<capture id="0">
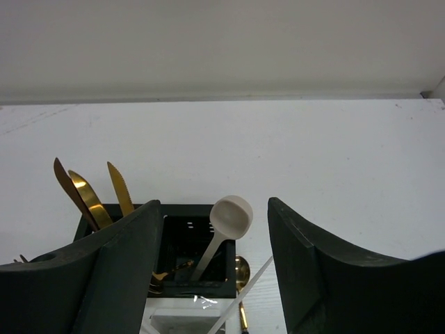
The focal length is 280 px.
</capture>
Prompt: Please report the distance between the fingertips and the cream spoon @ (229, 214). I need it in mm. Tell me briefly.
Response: About 149 mm straight-line.

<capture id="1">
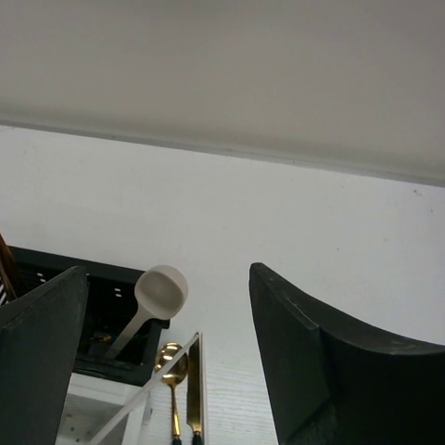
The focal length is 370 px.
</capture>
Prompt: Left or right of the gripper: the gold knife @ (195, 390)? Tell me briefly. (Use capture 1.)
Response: Should be right.

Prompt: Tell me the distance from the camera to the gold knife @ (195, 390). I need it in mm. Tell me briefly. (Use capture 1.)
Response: 418 mm.

